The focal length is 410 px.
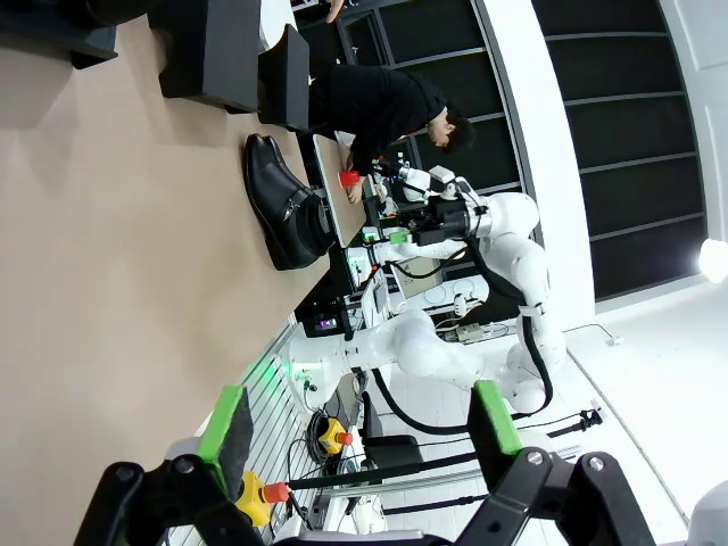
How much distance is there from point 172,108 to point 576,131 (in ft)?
14.658

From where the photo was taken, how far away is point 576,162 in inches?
156.48

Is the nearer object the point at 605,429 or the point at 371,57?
the point at 605,429

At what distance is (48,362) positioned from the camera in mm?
244

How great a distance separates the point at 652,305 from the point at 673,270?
0.587m

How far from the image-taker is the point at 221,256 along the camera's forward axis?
0.574 metres

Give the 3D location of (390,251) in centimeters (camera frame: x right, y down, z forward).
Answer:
(14.5, -14.6, 219.9)

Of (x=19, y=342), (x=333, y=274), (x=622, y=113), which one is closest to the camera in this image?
(x=19, y=342)

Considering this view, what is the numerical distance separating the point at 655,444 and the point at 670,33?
4.504 m

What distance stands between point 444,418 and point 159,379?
3.396 metres

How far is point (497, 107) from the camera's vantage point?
413.4 centimetres

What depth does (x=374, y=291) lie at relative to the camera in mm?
2691

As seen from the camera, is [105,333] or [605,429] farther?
[605,429]

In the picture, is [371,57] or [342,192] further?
[371,57]

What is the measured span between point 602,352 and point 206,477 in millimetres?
4411

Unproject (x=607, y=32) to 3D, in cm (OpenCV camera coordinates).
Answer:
(274.6, -277.3, 345.7)

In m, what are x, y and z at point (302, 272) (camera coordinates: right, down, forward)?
(-0.141, -0.016, 0.936)

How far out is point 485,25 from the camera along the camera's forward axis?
3.795 m

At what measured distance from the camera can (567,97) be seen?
12.413ft

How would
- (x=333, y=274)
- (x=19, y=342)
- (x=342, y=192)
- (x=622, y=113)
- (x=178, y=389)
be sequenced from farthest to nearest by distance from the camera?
(x=622, y=113), (x=342, y=192), (x=333, y=274), (x=178, y=389), (x=19, y=342)

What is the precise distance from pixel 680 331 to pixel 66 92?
4.798 metres

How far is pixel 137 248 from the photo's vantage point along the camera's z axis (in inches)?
15.27

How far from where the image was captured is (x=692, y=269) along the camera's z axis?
4046mm
